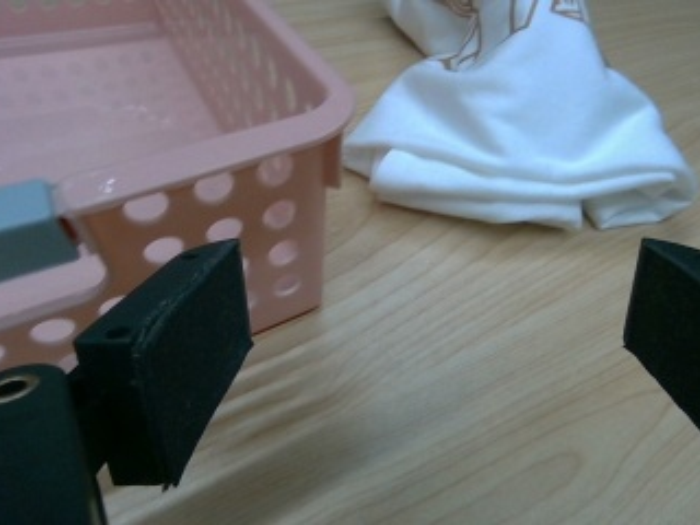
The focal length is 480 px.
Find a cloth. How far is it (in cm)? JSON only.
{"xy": [510, 134], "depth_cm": 19.8}
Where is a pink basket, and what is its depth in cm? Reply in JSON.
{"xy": [162, 103], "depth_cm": 25.4}
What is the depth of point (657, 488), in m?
0.141
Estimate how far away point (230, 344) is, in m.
0.091
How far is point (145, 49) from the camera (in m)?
0.293
